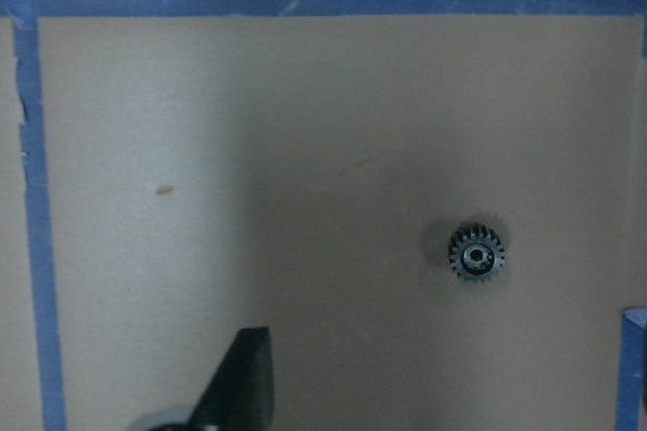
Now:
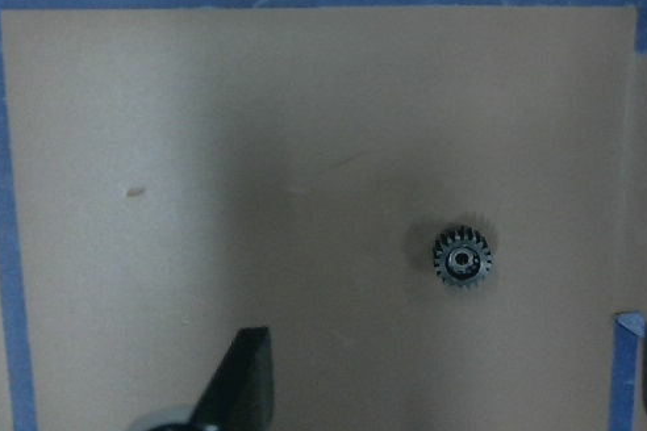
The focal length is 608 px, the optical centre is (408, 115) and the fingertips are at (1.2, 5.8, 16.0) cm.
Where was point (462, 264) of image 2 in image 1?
[477, 260]
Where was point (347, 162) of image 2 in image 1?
[367, 162]
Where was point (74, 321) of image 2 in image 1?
[103, 314]
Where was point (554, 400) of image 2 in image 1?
[564, 392]
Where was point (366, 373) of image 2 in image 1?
[383, 366]
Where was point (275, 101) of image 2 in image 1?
[299, 104]
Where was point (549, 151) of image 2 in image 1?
[560, 153]
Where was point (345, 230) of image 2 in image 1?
[364, 227]
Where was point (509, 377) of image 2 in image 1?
[521, 371]
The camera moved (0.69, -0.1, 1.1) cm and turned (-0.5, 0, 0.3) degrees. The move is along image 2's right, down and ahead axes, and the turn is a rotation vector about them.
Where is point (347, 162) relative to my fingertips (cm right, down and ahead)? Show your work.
Same point in image 1: (367, 162)
Lens distortion: small
With the camera's turn undone = (367, 162) rotated by (0.5, 0, -0.3) degrees = (367, 157)
Shift in x = 367 - 347 = 20 px
Pixels from centre = 367 - 408 = -41 px
Depth = (focal length · move right - pixels from centre · move ahead) / shift = (608 · 0.69 - (-41) · 1.1) / 20 = (419.52 - (-45.1)) / 20 = 464.62 / 20 = 23.2 cm
Right of the camera = (x - centre x) · depth / focal length = (347 - 408) · 23.2 / 608 = -2.3 cm
Down from the camera = (y - centre y) · depth / focal length = (162 - 115) · 23.2 / 608 = 1.8 cm
From the fingertips = (right, down, depth) - fingertips = (-2.3, 1.8, 23.2) - (1.2, 5.8, 16.0) = (-3.5, -4.0, 7.2) cm
Between the fingers? no
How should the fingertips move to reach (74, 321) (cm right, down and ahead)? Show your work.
Same point in image 1: (103, 314)
Lens distortion: small
With the camera's turn undone = (103, 314) rotated by (0.5, 0, -0.3) degrees = (105, 310)
Shift in x = 105 - 74 = 31 px
Pixels from centre = 105 - 408 = -303 px
Depth = (focal length · move right - pixels from centre · move ahead) / shift = (608 · 0.69 - (-303) · 1.1) / 31 = (419.52 - (-333.3)) / 31 = 752.82 / 31 = 24.3 cm
Right of the camera = (x - centre x) · depth / focal length = (74 - 408) · 24.3 / 608 = -13.3 cm
Down from the camera = (y - centre y) · depth / focal length = (321 - 115) · 24.3 / 608 = 8.2 cm
From the fingertips = (right, down, depth) - fingertips = (-13.3, 8.2, 24.3) - (1.2, 5.8, 16.0) = (-14.5, 2.4, 8.3) cm
Between the fingers? no
